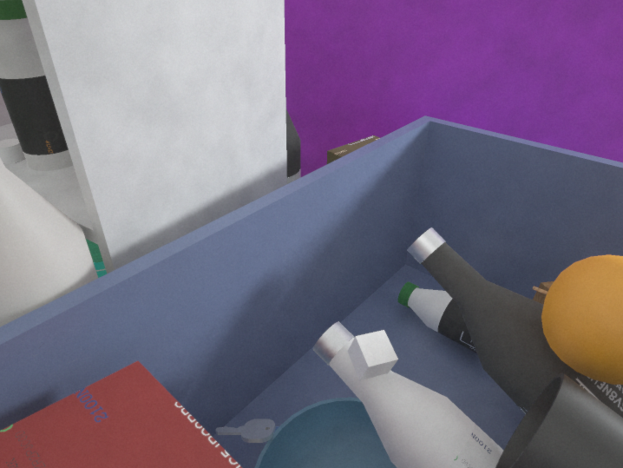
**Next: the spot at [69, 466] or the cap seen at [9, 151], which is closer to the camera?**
The spot at [69, 466].

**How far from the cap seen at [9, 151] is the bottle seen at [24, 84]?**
7.8 centimeters.

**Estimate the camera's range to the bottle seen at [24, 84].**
32.9 centimeters.

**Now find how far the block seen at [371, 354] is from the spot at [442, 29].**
48.0 centimeters.

